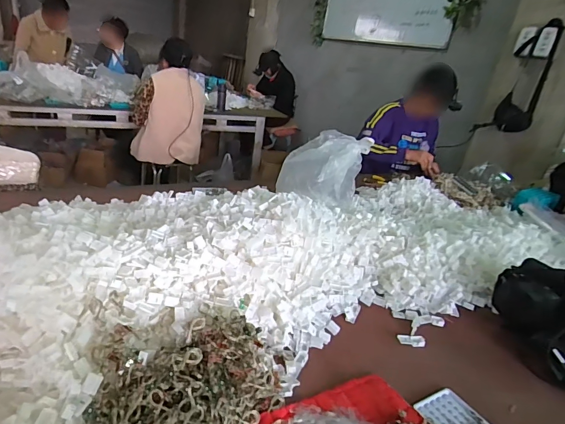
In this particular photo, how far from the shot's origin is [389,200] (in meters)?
1.503

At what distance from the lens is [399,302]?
0.919 metres

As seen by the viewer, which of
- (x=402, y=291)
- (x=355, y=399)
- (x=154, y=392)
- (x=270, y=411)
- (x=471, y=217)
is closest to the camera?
(x=154, y=392)

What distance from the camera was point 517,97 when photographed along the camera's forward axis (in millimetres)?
2128

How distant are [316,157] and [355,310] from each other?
516 millimetres

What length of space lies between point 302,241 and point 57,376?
52.5cm

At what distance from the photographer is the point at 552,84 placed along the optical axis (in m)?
2.029

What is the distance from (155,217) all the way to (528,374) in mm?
885

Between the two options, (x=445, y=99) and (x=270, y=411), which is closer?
(x=270, y=411)

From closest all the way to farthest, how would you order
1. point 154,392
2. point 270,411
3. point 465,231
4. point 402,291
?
point 154,392 < point 270,411 < point 402,291 < point 465,231

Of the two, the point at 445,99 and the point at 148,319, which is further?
the point at 445,99

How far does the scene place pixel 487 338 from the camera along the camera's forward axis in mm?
890

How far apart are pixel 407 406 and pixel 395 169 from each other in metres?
1.500

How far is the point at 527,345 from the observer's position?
2.786ft

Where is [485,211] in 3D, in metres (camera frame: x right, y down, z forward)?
(0.745, -0.003, 1.466)

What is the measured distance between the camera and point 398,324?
0.861 metres

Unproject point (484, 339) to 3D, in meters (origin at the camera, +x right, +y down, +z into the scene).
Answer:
(0.445, 0.284, 0.879)

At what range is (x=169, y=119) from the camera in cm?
229.9

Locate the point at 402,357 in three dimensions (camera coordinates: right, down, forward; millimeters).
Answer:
(240, 295, 783)

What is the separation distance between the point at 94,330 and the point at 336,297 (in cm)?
51.4

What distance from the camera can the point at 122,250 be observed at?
679 mm

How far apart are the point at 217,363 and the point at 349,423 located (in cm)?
22.7

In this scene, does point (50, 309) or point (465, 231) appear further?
point (465, 231)
